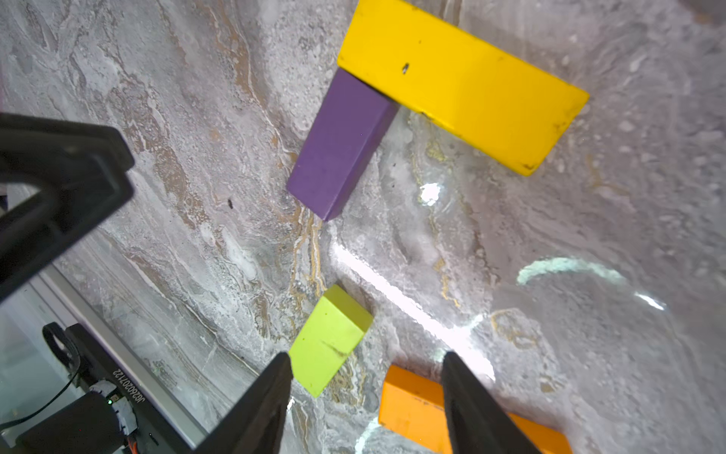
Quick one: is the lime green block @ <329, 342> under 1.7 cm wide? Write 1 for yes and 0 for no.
0
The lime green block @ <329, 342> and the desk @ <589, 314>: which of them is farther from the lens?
the lime green block
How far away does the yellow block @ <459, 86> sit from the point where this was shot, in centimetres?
about 9.6 cm
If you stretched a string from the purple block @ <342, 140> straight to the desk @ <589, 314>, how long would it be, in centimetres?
about 12.8 cm
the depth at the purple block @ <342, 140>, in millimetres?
about 117 mm
